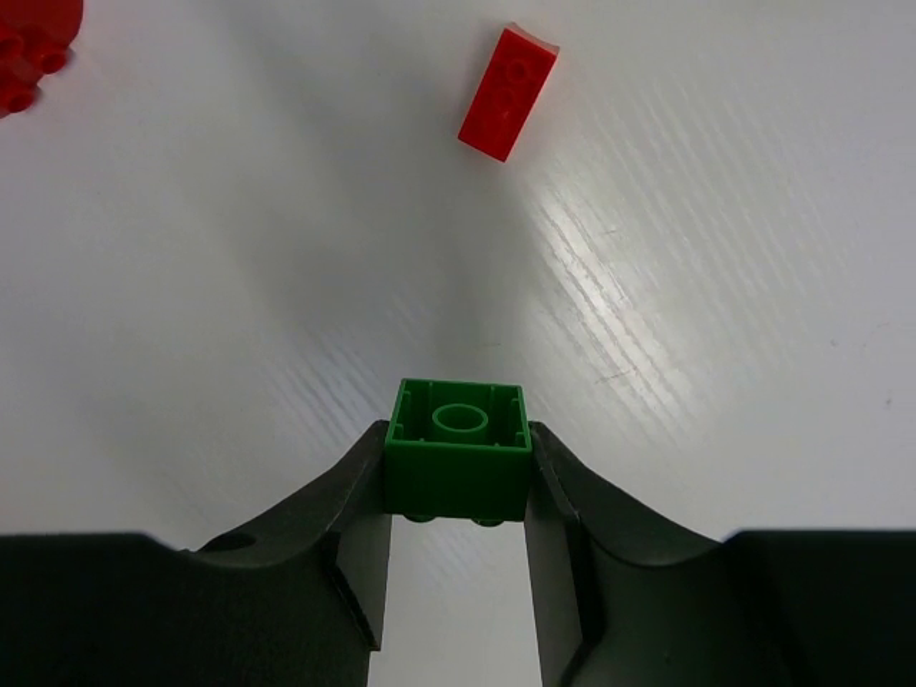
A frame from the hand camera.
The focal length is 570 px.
Sideways direction to move the gripper away from the red lego near (523, 60)?
Answer: left
Which vertical direction in the frame gets the red lego near (523, 60) over to the green lego near (460, 437)?
Answer: down
If the gripper were moved 0.1 m forward, would its fingertips pass beyond the red lego near (523, 60)? Yes or no?
Answer: yes
